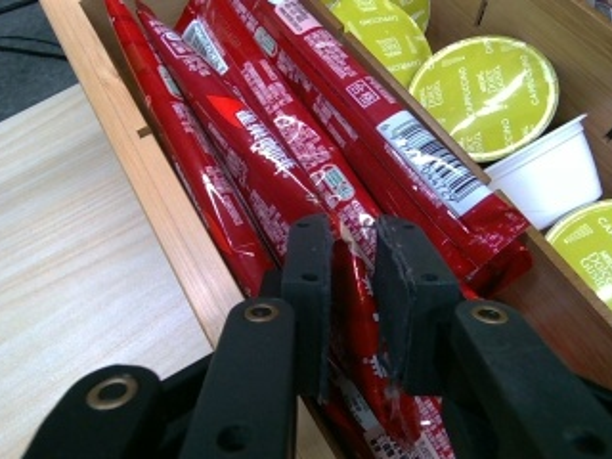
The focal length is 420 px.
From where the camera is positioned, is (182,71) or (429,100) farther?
(429,100)

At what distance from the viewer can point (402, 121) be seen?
11.4 cm

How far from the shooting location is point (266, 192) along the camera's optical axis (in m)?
0.107

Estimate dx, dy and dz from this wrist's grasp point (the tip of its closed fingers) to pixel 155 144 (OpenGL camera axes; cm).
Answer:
(-5.6, 3.2, -0.9)

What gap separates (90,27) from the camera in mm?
145

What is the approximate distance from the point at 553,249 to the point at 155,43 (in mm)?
131

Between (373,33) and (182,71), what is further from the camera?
(373,33)

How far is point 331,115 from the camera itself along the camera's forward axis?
0.415 ft

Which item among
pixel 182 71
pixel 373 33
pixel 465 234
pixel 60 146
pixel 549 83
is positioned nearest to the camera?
pixel 465 234

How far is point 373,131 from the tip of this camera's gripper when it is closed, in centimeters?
3.6

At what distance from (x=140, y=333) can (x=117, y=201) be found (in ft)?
0.222

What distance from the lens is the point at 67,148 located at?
0.221 metres

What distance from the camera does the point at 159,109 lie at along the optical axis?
12.5 centimetres

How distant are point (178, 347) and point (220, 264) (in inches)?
3.38

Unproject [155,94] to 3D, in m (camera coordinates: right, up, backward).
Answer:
(-0.045, 0.041, -0.127)

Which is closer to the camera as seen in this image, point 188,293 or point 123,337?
point 188,293

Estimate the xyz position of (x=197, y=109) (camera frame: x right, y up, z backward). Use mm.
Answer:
(-30, 33, -116)

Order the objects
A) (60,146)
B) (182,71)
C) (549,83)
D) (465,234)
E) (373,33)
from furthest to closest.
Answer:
(60,146)
(373,33)
(549,83)
(182,71)
(465,234)

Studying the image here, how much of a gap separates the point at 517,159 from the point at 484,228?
0.047m

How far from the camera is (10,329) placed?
0.604 ft

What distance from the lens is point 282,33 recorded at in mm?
138

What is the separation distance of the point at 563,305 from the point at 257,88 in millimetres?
108

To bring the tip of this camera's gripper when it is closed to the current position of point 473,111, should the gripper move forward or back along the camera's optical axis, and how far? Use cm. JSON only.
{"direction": "forward", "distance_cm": 4.0}

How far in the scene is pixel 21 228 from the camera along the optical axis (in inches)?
8.03

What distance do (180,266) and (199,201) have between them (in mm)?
20

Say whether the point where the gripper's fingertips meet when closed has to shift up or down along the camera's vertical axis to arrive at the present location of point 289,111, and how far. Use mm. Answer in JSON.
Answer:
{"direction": "up", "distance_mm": 44}

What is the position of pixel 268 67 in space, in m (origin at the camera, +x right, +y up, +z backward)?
(-0.012, 0.054, -0.138)
